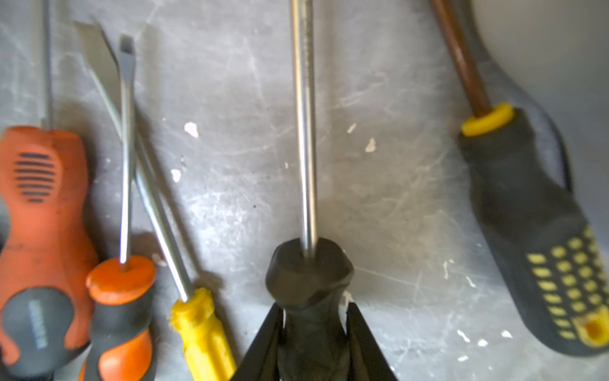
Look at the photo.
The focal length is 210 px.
the spot at pixel (158, 322) distance to camera	10.7 centimeters
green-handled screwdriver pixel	can't see any green-handled screwdriver
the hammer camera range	no hammer visible
Distance (the small yellow screwdriver at (200, 327), the spot at pixel (465, 40))	14.4 centimeters
camera range to the spot at pixel (378, 164)	8.5 centimeters
